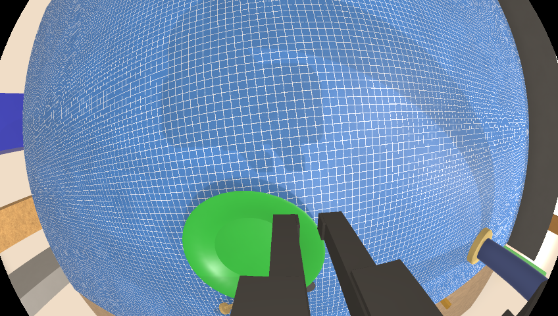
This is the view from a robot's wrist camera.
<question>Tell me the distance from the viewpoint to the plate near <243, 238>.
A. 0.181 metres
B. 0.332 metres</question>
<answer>A</answer>
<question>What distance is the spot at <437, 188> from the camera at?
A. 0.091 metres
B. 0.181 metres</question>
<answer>B</answer>
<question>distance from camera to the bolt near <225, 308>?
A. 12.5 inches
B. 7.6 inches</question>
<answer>B</answer>
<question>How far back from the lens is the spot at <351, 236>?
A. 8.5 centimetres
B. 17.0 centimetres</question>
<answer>A</answer>
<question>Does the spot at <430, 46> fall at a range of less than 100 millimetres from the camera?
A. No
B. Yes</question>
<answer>A</answer>
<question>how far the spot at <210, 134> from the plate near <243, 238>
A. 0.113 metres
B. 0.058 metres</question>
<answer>A</answer>
